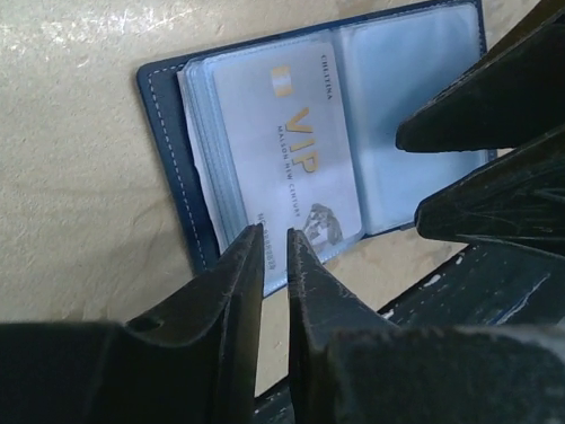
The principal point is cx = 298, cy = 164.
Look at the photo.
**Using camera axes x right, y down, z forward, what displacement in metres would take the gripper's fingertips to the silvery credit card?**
(0.001, -0.052, 0.018)

